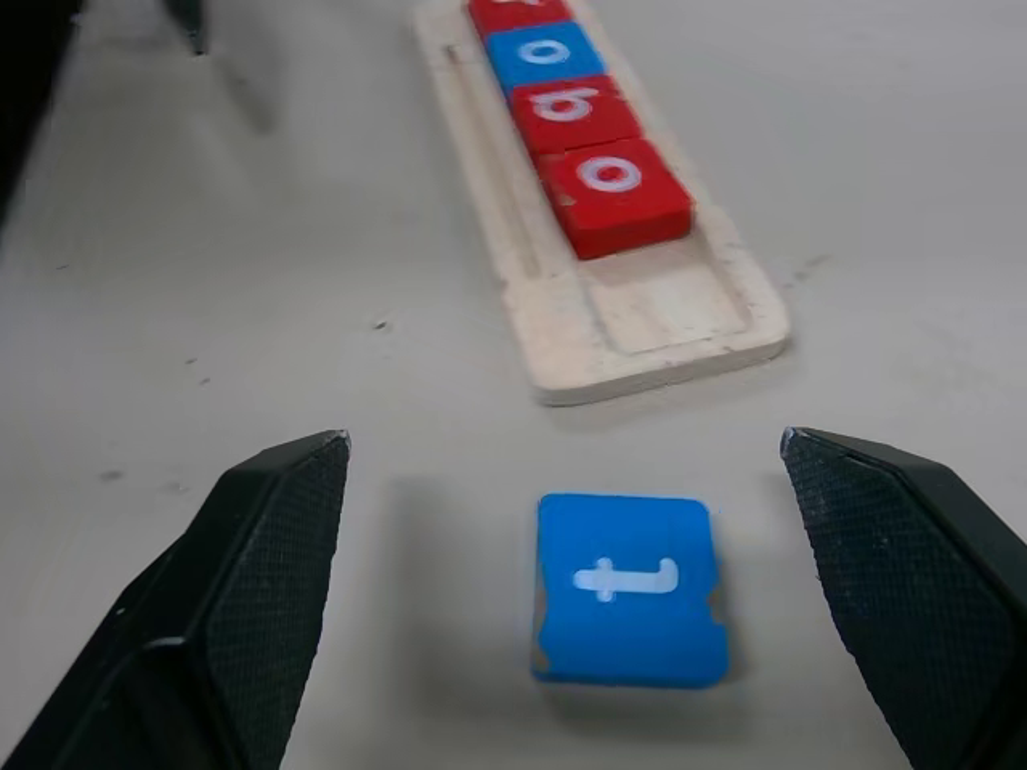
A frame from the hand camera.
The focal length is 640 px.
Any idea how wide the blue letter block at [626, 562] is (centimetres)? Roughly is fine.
~3 centimetres
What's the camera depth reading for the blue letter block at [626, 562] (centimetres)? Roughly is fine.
~10 centimetres
